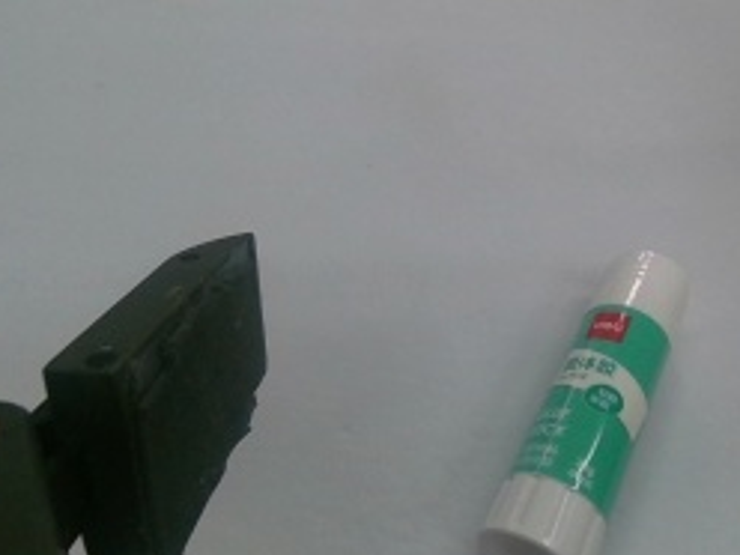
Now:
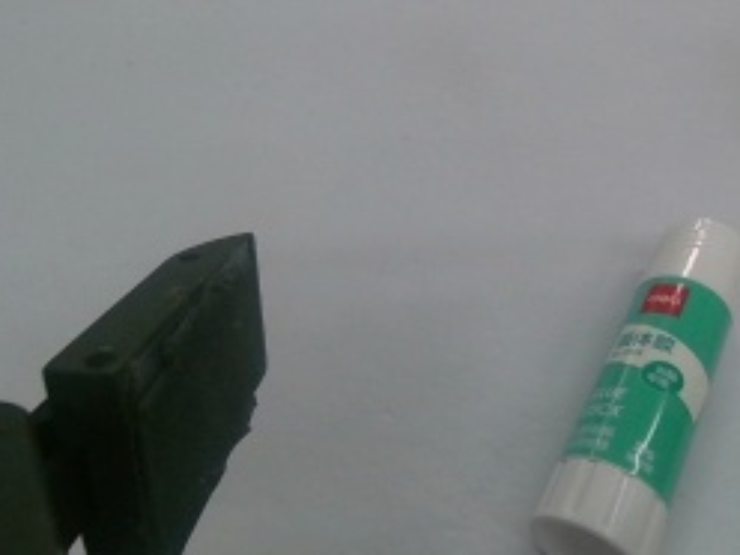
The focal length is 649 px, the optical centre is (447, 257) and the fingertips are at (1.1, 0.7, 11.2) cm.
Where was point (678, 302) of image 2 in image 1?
[621, 329]
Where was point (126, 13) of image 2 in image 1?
[99, 33]
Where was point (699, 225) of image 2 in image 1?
[642, 257]
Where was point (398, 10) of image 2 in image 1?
[364, 40]
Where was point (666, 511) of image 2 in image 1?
[604, 524]
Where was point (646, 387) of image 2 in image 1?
[589, 408]
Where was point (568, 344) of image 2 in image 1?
[519, 367]
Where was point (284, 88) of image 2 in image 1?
[253, 111]
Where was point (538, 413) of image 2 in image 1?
[489, 431]
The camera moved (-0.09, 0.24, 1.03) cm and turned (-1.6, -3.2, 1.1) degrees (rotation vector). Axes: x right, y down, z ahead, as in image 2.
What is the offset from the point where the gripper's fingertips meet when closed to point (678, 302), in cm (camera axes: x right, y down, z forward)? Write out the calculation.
Same point in image 1: (621, 329)
Lens distortion: small
Without the rotation = (621, 329) rotated by (1.6, 3.2, -1.1) degrees = (661, 308)
Shift in x = 661 - 678 = -17 px
Pixels from centre = 661 - 447 = 214 px
Depth = (focal length * move right - pixels from centre * move ahead) / shift = (649 * (-0.09) - 214 * 1.03) / (-17) = (-58.41 - 220.42) / (-17) = -278.83 / (-17) = 16.4 cm
Right of the camera = (x - centre x) * depth / focal length = (678 - 447) * 16.4 / 649 = 5.8 cm
Down from the camera = (y - centre y) * depth / focal length = (302 - 257) * 16.4 / 649 = 1.1 cm
From the fingertips = (right, down, depth) - fingertips = (5.8, 1.1, 16.4) - (1.1, 0.7, 11.2) = (4.7, 0.4, 5.2) cm
If I closed now, would that point be between the fingertips? no
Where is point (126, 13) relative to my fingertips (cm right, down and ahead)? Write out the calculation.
Same point in image 1: (99, 33)
Lens distortion: small, but the parallax is too slight for a reliable depth
Depth ≈ 25.7 cm
Right of the camera ≈ -12.8 cm
Down from the camera ≈ -9.8 cm
From the fingertips = (right, down, depth) - fingertips = (-12.8, -9.8, 25.7) - (1.1, 0.7, 11.2) = (-13.9, -10.5, 14.5) cm
If I closed now, would that point be between the fingertips? no
